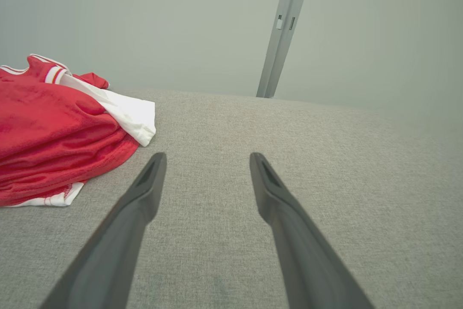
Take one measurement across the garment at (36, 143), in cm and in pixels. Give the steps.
Physical size: about 15.0 cm
Endpoints: (16, 207), (63, 65)
Size in pixels = sqrt((63 - 16)^2 + (207 - 65)^2) = 150 px
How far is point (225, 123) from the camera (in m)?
0.330
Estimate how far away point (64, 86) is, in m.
0.203
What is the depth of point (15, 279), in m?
0.150
